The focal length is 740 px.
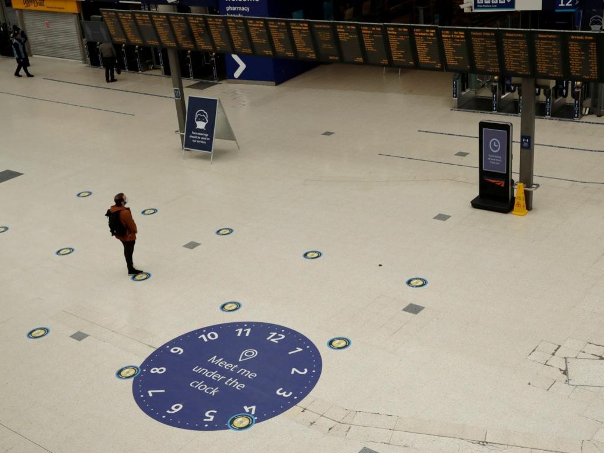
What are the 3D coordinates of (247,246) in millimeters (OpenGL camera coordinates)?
(-793, -286, -10844)

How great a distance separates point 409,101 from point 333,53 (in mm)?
5005

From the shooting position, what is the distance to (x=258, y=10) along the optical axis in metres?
19.0

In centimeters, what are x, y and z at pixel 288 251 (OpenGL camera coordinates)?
(-19, -36, -1055)

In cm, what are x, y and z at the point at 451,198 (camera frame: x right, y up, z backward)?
(239, 44, -1185)

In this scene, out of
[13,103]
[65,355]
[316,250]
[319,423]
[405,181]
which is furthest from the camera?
[13,103]

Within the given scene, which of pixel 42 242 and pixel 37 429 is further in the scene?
pixel 42 242

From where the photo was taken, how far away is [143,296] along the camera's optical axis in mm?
9681

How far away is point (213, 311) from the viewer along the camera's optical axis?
920cm

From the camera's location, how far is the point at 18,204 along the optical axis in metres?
13.1

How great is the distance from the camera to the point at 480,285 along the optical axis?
929 centimetres

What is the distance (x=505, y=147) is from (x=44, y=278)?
6938 mm

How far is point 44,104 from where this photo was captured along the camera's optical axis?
19534 mm

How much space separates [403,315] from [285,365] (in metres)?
1.64

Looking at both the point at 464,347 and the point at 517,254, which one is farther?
the point at 517,254

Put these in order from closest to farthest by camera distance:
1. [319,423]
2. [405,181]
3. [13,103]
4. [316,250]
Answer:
1. [319,423]
2. [316,250]
3. [405,181]
4. [13,103]

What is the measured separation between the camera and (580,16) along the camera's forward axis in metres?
14.7

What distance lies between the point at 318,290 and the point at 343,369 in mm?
1775

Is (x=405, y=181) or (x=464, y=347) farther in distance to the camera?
(x=405, y=181)

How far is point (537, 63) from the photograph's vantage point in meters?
10.5

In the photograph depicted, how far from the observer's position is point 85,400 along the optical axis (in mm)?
7731

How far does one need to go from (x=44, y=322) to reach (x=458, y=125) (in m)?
9.36

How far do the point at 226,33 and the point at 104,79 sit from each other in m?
9.35
